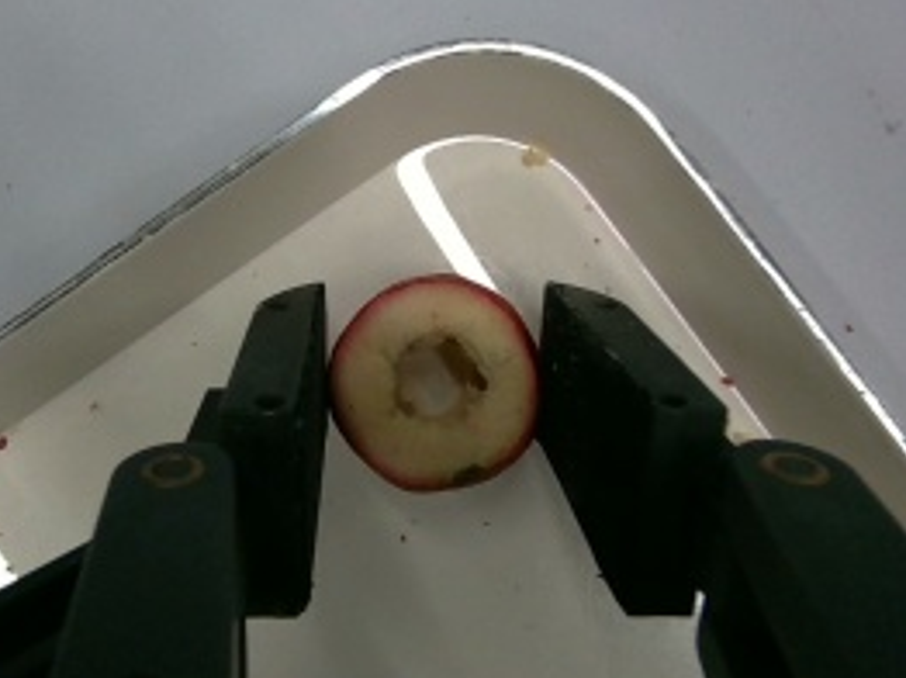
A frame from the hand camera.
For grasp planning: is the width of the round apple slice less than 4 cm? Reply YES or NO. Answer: YES
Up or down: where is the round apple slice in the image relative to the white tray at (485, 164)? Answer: down
